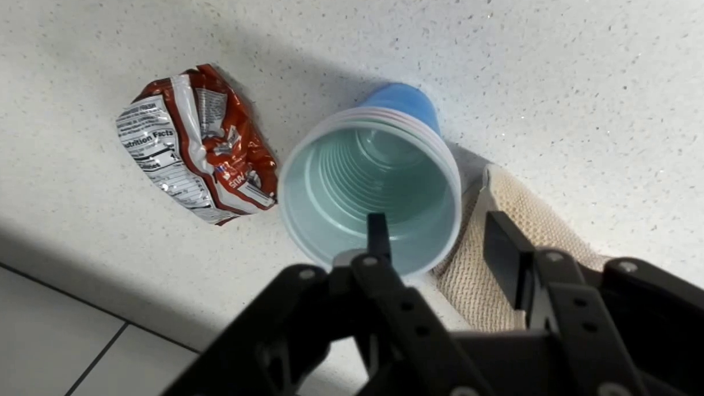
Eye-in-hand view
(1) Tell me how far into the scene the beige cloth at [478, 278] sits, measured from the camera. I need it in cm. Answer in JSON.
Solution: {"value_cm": 33.7}
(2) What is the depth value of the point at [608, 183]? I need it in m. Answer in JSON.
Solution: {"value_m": 0.318}
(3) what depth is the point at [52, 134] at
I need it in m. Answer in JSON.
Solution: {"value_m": 0.416}
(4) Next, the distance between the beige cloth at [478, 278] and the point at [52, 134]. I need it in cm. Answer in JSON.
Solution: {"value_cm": 42.1}
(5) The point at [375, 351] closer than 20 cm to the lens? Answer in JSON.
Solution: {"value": true}
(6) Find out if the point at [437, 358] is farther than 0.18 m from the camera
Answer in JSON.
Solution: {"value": false}
